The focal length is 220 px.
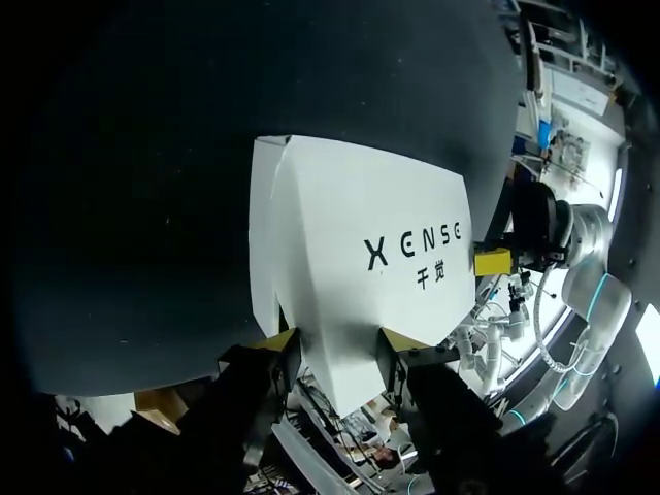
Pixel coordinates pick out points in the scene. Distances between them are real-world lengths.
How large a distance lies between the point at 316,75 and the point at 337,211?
0.324 feet

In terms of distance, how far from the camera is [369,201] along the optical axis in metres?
0.112

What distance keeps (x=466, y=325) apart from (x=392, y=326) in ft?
6.329

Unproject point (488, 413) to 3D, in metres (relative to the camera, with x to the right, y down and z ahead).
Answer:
(0.047, 0.050, 0.042)

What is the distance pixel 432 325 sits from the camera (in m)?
0.160

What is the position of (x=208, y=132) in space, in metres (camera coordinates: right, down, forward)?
(-0.072, -0.068, 0.090)

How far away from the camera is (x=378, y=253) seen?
117mm

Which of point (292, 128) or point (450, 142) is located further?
point (450, 142)

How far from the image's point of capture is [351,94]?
0.127 m

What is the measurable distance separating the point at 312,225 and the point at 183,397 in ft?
3.745

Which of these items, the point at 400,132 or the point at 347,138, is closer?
the point at 347,138

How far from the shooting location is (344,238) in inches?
4.07

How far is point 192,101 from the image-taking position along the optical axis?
7.4 centimetres

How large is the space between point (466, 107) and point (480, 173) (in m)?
0.156

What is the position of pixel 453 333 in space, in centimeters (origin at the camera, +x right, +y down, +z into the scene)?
(100.9, 69.9, 165.5)

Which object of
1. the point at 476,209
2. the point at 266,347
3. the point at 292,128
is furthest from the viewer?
the point at 476,209

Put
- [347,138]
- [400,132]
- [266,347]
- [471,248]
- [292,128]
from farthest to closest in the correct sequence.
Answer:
1. [471,248]
2. [400,132]
3. [347,138]
4. [292,128]
5. [266,347]

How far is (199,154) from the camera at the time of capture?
3.67 inches

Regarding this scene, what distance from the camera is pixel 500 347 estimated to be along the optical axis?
999 millimetres

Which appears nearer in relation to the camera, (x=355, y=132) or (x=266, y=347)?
(x=266, y=347)

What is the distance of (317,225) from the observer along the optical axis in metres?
0.095

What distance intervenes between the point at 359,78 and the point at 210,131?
0.112 m

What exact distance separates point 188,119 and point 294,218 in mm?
85
